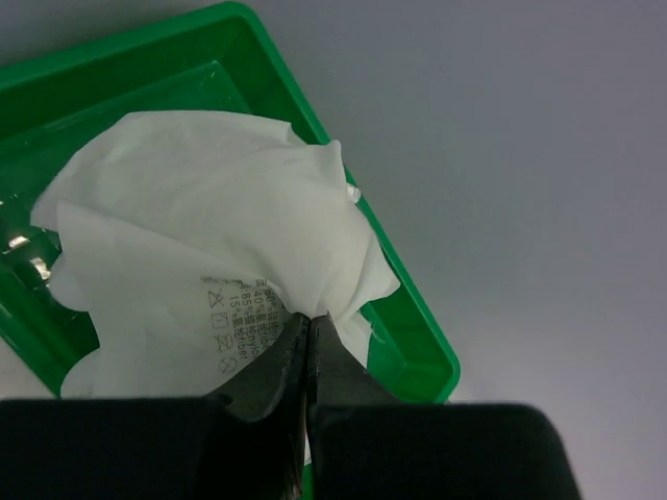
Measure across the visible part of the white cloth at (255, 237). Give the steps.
Actual size ≈ 12.5 cm
Opposite edges: (52, 274), (366, 218)
Apparent size = sqrt((366 - 52)^2 + (274 - 218)^2) = 319 px
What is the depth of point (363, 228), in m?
0.147
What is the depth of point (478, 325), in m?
0.380
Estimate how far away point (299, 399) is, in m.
0.081
